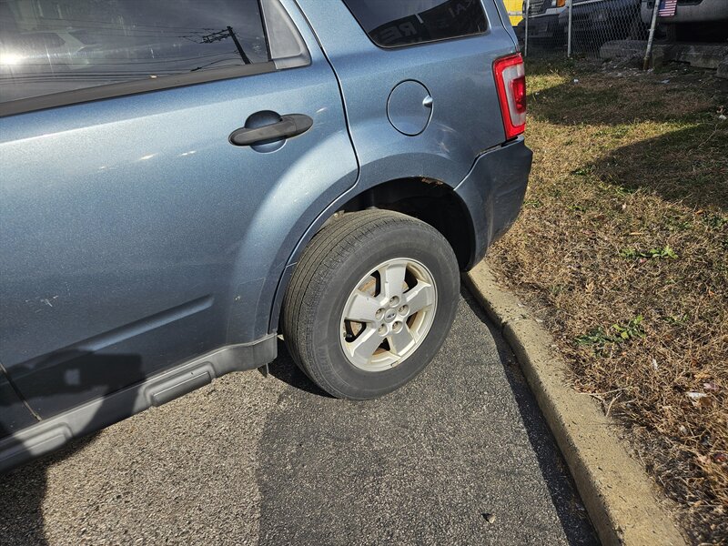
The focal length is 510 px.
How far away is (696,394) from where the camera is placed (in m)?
2.07

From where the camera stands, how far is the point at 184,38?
167 centimetres

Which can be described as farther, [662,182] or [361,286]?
[662,182]

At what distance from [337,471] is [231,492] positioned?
0.41 metres

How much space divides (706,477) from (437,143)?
1555 millimetres

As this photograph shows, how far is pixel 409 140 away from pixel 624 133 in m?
4.00

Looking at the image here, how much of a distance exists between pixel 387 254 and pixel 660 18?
25.0 ft

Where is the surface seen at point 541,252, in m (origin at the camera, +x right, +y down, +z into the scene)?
(1.14, -0.13, 3.27)

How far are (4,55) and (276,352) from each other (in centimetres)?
130

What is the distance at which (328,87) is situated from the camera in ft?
5.89

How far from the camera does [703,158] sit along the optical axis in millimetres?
4160

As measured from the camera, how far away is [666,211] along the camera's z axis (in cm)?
346

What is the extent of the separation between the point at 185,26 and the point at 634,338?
231 centimetres

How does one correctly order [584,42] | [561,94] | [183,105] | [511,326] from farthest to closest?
1. [584,42]
2. [561,94]
3. [511,326]
4. [183,105]

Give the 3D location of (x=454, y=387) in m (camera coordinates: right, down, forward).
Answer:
(0.43, 0.54, 2.42)

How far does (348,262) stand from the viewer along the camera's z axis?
77.4 inches

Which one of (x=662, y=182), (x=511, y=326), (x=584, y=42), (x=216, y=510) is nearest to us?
(x=216, y=510)

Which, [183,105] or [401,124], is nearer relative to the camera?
[183,105]

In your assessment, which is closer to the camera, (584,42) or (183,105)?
(183,105)

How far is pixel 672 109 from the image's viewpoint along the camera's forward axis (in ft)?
18.1

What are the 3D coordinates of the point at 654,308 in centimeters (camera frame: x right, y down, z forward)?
(148, 18, 259)

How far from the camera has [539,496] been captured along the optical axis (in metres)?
1.88

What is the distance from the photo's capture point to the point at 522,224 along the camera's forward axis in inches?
144
